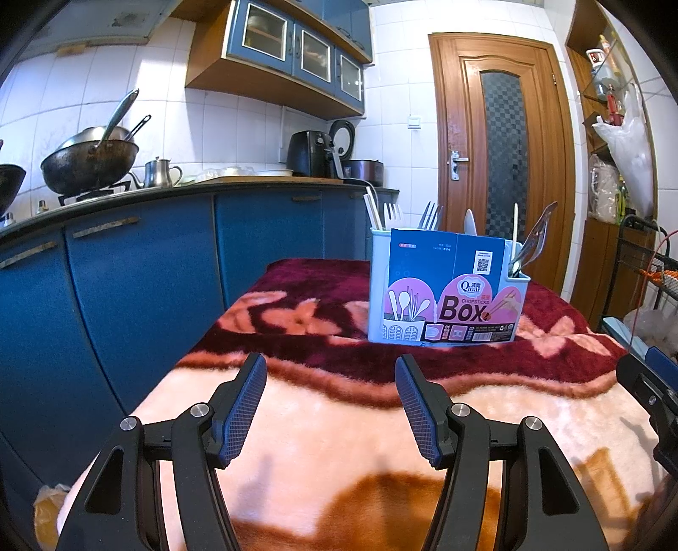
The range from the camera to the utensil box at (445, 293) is 24.0 cm.
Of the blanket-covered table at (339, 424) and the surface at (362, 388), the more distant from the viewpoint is the surface at (362, 388).
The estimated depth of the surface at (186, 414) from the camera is 6.9 cm.
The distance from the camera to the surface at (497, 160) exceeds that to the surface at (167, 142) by 34.4 cm.
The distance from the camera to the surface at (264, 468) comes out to 13.0 cm.
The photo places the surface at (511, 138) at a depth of 104.0 cm.
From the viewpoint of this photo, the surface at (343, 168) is 141.1 cm away.
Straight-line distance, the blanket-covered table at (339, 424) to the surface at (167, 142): 116.9 cm.
